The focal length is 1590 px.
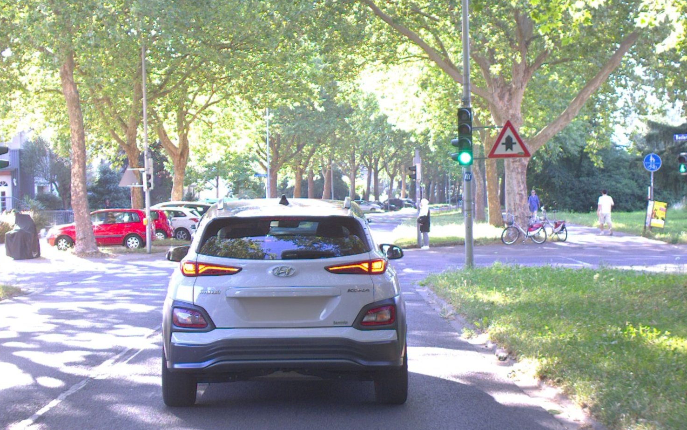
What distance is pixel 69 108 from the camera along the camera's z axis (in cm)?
6222

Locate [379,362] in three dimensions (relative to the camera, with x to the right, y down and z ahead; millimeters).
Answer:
(253, 1018, 11121)

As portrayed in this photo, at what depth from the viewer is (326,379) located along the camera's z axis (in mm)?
11356

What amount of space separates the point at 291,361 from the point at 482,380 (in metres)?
3.17

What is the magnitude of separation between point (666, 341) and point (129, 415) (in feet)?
17.5

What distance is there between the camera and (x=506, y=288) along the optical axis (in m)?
24.4

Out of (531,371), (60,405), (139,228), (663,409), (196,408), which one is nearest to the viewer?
(663,409)

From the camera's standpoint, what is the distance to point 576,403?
468 inches

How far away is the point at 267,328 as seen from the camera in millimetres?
11040

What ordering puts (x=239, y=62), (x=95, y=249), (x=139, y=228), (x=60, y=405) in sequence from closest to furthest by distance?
(x=60, y=405) → (x=95, y=249) → (x=139, y=228) → (x=239, y=62)

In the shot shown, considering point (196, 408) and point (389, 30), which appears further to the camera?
point (389, 30)

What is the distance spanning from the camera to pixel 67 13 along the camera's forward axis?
47.7 metres

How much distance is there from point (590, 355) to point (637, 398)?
114 inches

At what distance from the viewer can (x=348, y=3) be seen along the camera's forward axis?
47327 mm

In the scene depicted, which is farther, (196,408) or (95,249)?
(95,249)

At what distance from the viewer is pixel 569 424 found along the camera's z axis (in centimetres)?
1110

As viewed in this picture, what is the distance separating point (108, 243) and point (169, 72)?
1445 cm

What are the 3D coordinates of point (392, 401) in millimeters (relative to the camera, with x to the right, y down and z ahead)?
(348, 1322, 11364)

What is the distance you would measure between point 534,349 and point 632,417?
469 cm

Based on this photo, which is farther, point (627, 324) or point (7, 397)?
point (627, 324)

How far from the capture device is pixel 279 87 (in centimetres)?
6481

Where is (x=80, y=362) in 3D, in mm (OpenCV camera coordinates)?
(-2635, 1465, 15901)

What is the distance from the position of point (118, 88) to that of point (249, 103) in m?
12.5
